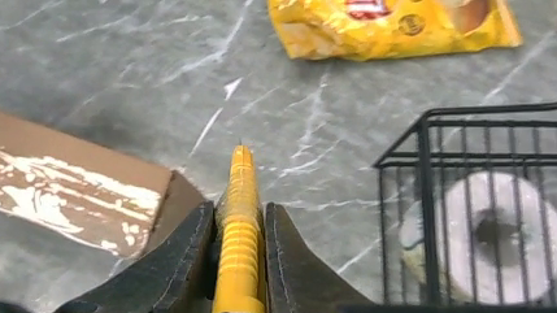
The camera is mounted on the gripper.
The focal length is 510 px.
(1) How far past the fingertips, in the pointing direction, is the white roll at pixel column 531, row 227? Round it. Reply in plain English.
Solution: I'd say 5 inches.
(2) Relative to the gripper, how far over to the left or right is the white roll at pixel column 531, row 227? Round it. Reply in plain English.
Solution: Around 8 inches right.
